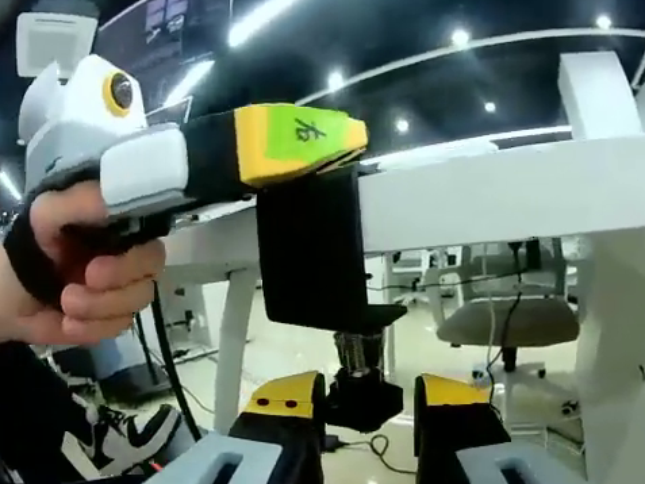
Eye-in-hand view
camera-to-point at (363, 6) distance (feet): 6.7
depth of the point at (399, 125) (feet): 13.7
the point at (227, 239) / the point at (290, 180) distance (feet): 0.2
